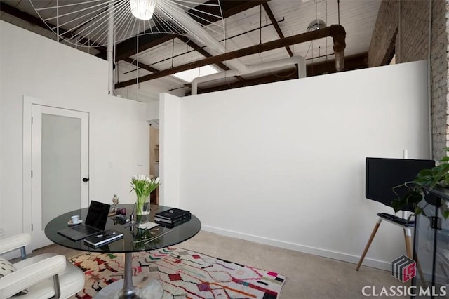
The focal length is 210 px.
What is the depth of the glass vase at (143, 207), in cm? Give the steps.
Edge pixels: (142, 196), (142, 215)
True size: about 20.3 cm
Apparent size = 215 - 196 = 19 px
Distance from the camera = focal length * true size / apparent size = 210 * 20.3 / 19 = 224.4 cm
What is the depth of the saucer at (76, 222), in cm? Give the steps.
Edge pixels: (67, 222), (82, 221)
True size: about 14.2 cm
Apparent size = sqrt((82 - 67)^2 + (222 - 221)^2) = 15 px
Distance from the camera = focal length * true size / apparent size = 210 * 14.2 / 15 = 198.8 cm
